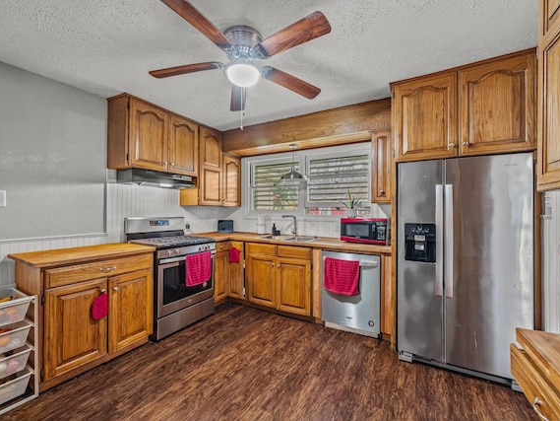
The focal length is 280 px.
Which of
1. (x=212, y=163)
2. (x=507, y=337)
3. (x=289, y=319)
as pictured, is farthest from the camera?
(x=212, y=163)

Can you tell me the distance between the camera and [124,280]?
8.09 ft

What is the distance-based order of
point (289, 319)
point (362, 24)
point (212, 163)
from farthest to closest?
1. point (212, 163)
2. point (289, 319)
3. point (362, 24)

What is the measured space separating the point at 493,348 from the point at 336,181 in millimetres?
2280

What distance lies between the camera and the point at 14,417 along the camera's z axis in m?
1.73

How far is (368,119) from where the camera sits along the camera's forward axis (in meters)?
3.03

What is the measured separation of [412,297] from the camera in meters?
2.44

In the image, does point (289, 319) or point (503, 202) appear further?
point (289, 319)

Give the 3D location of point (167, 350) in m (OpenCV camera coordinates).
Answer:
(-1.03, 1.28, 2.57)

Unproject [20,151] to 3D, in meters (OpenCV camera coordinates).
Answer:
(-2.15, -0.49, 2.29)

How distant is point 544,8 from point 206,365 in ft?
9.72

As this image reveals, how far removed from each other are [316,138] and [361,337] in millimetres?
2217

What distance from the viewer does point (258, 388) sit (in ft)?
6.74

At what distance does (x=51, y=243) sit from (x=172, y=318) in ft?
4.28

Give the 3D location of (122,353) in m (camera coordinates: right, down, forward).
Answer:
(-1.39, 1.26, 2.46)

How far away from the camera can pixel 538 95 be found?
1242 millimetres

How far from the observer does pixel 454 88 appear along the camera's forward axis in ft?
7.64

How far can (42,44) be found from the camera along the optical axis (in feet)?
6.42

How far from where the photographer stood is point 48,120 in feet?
8.11

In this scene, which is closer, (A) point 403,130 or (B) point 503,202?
(B) point 503,202

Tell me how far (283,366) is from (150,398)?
3.35 ft

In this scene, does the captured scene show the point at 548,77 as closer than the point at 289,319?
Yes

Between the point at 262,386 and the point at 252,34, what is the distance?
7.94 feet
